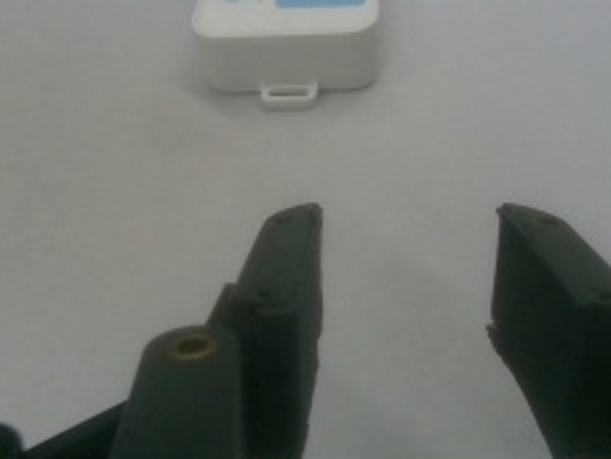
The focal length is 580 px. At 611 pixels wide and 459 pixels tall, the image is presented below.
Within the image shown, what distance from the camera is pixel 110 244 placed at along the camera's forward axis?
0.647 ft

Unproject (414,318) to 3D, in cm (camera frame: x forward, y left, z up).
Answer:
(16.9, -3.2, -2.6)

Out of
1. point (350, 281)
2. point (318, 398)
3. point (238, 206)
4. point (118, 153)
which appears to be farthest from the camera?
point (118, 153)

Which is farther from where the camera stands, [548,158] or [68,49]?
[68,49]

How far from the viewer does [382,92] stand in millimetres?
227

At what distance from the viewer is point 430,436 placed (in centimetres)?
15.0

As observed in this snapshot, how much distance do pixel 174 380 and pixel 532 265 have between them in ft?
0.174

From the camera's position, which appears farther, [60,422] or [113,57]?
[113,57]

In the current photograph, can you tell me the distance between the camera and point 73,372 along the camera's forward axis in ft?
0.563

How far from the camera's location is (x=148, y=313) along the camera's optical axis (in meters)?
0.181

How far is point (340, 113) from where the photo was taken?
0.730 ft

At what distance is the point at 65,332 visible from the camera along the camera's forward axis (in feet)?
0.589

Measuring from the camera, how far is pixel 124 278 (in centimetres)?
18.9

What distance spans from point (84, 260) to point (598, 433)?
0.164 metres

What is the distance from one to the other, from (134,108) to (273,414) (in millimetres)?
187

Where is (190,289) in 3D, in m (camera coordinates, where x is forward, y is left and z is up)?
(0.183, 0.035, -0.018)

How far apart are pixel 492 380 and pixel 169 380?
0.115 metres

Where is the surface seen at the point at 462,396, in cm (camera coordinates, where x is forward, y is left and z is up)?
(15.5, -4.3, -4.5)

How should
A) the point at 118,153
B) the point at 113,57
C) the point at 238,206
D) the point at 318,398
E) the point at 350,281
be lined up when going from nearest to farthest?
the point at 318,398
the point at 350,281
the point at 238,206
the point at 118,153
the point at 113,57

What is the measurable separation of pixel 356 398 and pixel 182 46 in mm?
173

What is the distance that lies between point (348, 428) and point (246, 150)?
0.107 m

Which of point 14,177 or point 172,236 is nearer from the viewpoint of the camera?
point 172,236

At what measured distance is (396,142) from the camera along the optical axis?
0.692ft
